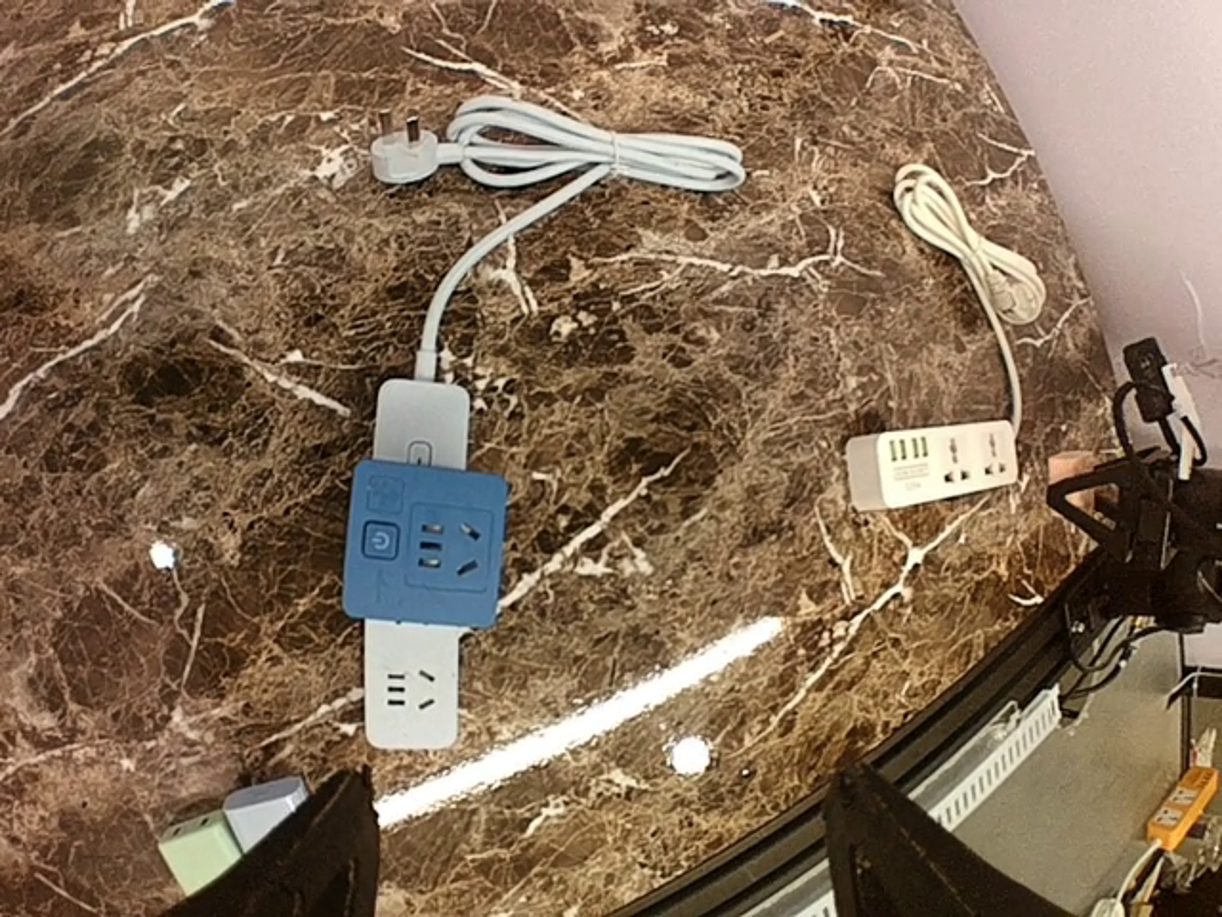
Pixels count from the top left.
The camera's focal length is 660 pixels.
quick check: the white power strip at pixel (x=936, y=463) or the blue cube socket closer to cam? Answer: The blue cube socket is in front.
Grasp planning: width of the blue cube socket? Give it in millimetres. Answer: Best guess: 58 mm.
Give an estimate of the distance between the blue cube socket at pixel (x=426, y=526) and the white power strip at pixel (x=936, y=463). Give it in millimetres. Answer: I get 337 mm.
